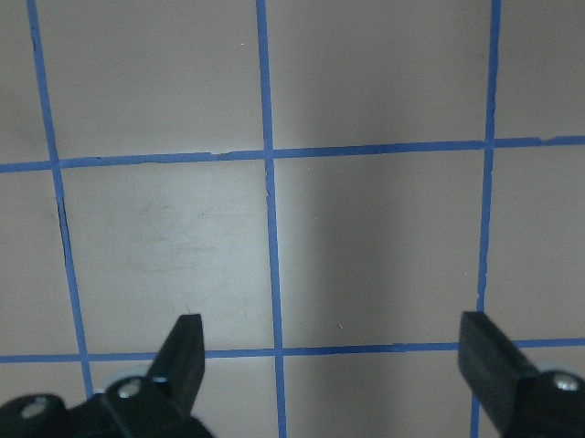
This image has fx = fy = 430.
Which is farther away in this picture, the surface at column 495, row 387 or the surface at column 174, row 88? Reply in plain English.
Between the surface at column 495, row 387 and the surface at column 174, row 88, the greater distance from the camera belongs to the surface at column 174, row 88.
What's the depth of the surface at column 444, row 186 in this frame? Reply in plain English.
The camera's distance to the surface at column 444, row 186 comes out to 0.472 m.
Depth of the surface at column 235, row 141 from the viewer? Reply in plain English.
The surface at column 235, row 141 appears at a camera distance of 0.467 m.
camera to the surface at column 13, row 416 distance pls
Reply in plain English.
Measured from the camera, the surface at column 13, row 416 is 0.089 m away.
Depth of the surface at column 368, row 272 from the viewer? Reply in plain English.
The estimated depth of the surface at column 368, row 272 from the camera is 0.495 m.
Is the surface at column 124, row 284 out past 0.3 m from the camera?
yes
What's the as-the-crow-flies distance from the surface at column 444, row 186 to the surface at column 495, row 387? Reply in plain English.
Measured in 3D, the distance from the surface at column 444, row 186 to the surface at column 495, row 387 is 0.380 m.
